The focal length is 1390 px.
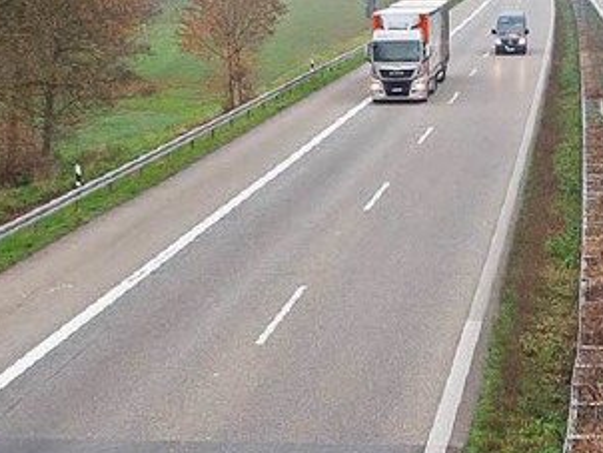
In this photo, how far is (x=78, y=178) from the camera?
3020 cm

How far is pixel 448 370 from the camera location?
17.8 metres

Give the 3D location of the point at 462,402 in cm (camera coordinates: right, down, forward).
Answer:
(194, 212, 1662)

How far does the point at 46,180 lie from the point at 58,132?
21.2ft

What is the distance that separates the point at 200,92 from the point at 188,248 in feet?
152

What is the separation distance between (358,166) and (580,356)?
15.4m

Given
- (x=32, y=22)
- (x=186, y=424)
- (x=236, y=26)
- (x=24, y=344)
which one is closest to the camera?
(x=186, y=424)

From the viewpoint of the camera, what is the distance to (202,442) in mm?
15592

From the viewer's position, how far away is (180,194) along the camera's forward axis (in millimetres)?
30005

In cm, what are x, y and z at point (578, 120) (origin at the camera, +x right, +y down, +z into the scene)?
(822, -315, 4091)

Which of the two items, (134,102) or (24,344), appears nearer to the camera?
(24,344)

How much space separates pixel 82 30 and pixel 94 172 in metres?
4.68

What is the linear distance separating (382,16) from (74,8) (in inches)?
491

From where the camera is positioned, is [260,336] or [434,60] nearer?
[260,336]

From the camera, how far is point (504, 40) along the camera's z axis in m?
61.6

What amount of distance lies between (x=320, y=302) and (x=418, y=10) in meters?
26.5

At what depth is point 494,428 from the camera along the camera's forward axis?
1574 cm

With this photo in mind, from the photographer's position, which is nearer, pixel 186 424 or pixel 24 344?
pixel 186 424

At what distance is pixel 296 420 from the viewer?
1627cm

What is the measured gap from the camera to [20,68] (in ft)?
113

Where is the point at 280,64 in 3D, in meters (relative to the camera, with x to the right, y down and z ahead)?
(-1.19, -9.26, 79.79)

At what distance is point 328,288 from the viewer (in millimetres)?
22024

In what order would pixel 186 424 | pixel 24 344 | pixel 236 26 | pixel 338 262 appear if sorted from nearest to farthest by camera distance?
1. pixel 186 424
2. pixel 24 344
3. pixel 338 262
4. pixel 236 26
